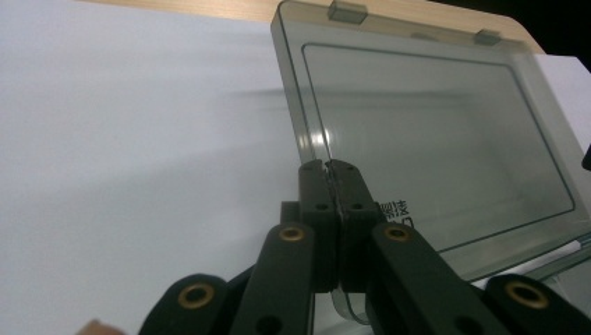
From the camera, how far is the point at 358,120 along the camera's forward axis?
0.542 feet

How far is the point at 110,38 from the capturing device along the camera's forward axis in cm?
15.6

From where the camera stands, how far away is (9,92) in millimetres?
126

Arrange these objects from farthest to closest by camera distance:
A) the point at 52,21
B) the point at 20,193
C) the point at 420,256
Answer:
the point at 52,21 → the point at 20,193 → the point at 420,256

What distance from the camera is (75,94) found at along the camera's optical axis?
0.136 m

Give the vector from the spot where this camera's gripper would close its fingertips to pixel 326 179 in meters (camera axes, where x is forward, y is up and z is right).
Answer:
(-0.010, 0.004, 0.001)

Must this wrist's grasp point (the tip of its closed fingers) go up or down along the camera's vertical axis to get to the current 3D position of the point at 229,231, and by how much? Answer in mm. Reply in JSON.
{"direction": "down", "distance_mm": 20}

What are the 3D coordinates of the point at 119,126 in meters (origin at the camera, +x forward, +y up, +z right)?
(0.136, 0.019, -0.080)

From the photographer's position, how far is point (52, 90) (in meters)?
0.133

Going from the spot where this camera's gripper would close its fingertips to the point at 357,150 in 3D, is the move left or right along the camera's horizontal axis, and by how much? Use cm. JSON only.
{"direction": "right", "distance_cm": 2.2}

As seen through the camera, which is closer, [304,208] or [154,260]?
[304,208]

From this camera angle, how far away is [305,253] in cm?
6.7

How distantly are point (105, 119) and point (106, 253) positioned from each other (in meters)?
0.060

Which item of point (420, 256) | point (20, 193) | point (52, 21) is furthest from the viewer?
point (52, 21)

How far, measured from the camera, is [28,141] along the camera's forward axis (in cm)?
12.0

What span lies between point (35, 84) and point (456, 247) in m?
0.222

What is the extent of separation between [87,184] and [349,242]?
10.6 centimetres

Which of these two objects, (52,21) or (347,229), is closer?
(347,229)

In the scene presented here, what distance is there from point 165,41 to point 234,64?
40 mm

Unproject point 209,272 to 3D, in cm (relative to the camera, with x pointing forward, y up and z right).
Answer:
(12.1, -4.2, -3.5)

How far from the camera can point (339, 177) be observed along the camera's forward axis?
9.9cm

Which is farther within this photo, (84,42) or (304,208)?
(84,42)

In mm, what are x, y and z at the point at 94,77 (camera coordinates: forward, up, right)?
(142, 43, -96)

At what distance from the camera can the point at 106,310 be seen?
10.4 cm

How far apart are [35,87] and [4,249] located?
70 millimetres

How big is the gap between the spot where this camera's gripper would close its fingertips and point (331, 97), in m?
0.067

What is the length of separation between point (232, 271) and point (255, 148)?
62 mm
